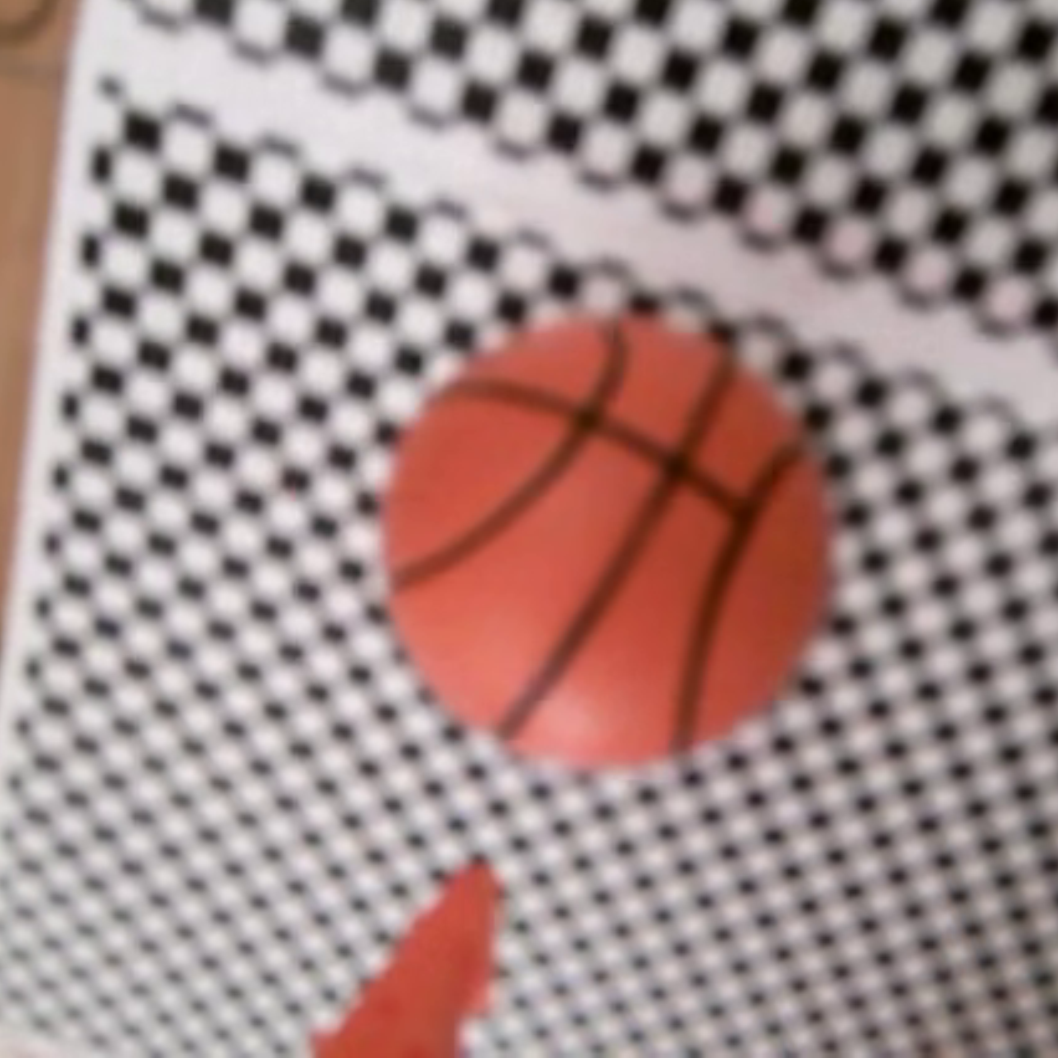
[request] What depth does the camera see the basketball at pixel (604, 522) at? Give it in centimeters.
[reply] 8.9 cm
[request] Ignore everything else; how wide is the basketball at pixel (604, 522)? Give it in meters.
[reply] 0.052 m
